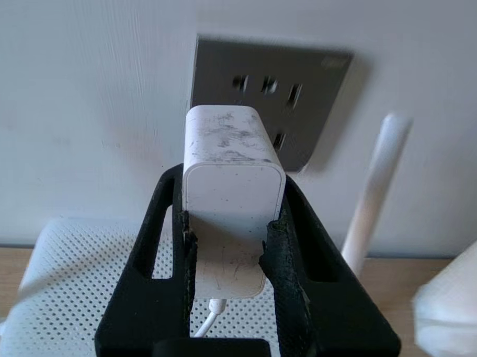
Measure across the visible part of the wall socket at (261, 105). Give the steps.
Real size ~ 8.9 cm
Edges: (191, 98), (329, 112)
Size in pixels = sqrt((329 - 191)**2 + (112 - 98)**2) = 139 px
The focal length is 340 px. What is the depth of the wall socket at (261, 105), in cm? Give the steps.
Distance = focal length * real size / size in pixels = 340 * 8.9 / 139 = 21.8 cm
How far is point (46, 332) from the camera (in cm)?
23.6
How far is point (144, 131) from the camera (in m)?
0.226
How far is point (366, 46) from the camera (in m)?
0.198
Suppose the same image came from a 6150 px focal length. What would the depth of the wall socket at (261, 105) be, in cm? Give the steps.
Distance = focal length * real size / size in pixels = 6150 * 8.9 / 139 = 393.8 cm
